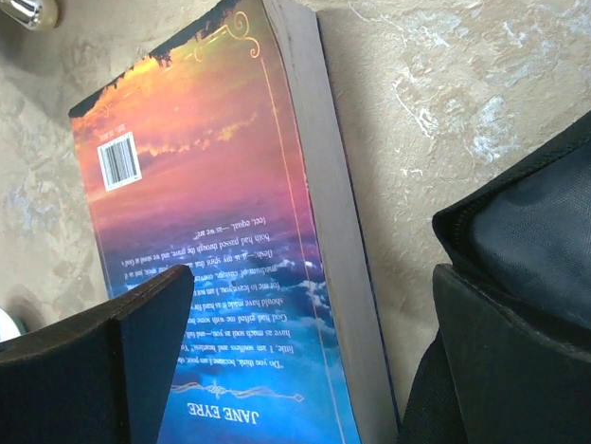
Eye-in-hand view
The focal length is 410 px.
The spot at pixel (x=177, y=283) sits 5.2 in from the camera.
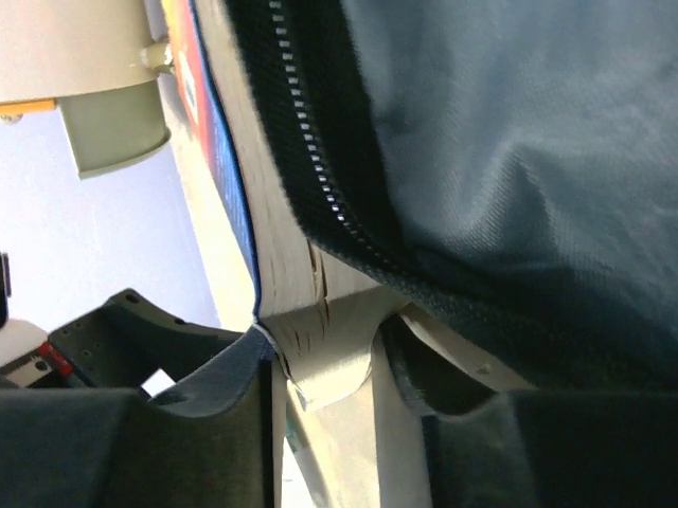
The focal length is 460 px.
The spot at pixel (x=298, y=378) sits 5.0 in from the camera.
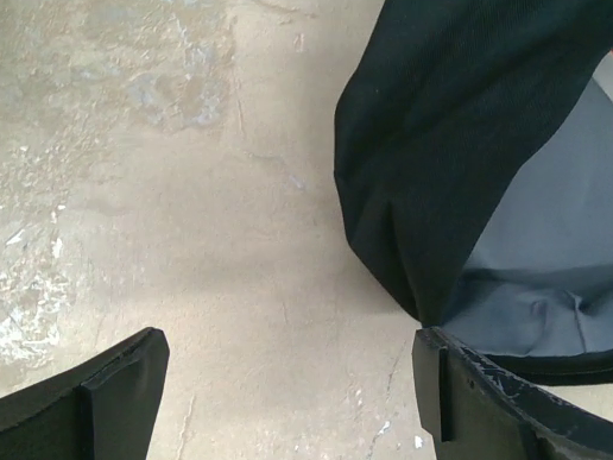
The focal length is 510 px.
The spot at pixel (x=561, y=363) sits 9.5 in from the camera.
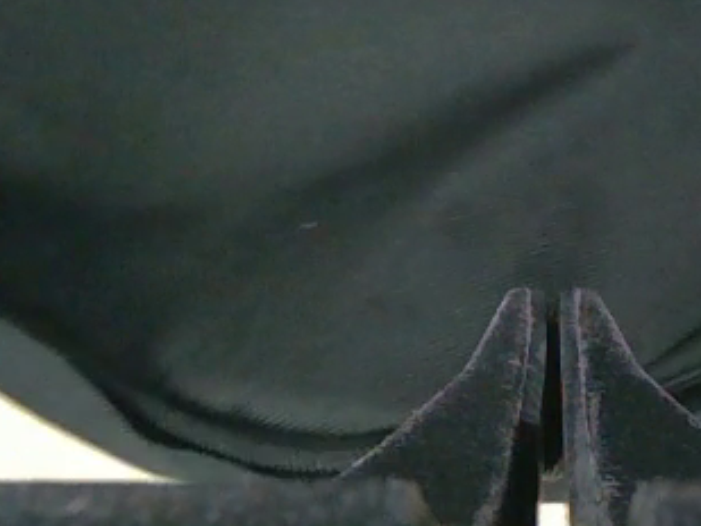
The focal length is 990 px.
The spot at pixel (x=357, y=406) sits 10.5 in from the camera.
